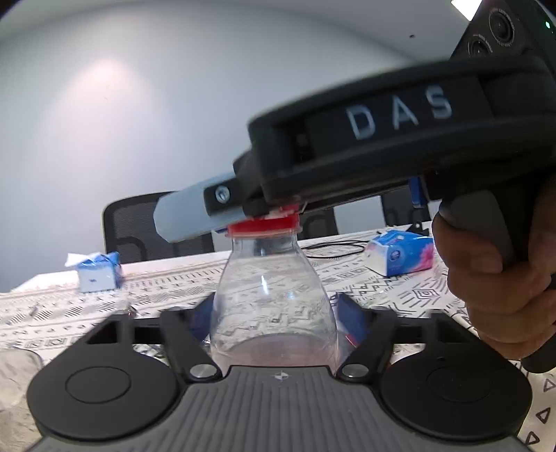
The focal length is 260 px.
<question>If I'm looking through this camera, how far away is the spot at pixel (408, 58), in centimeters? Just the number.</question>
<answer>246.9</answer>
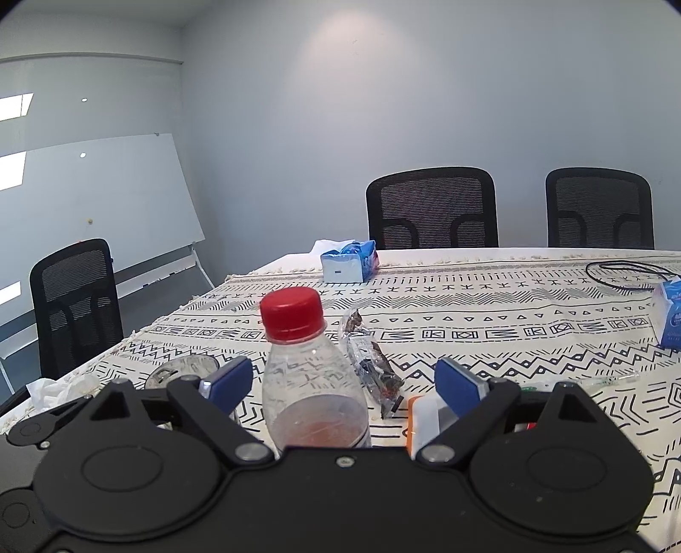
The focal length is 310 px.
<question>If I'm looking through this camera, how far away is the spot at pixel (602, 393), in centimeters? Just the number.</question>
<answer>24.8</answer>
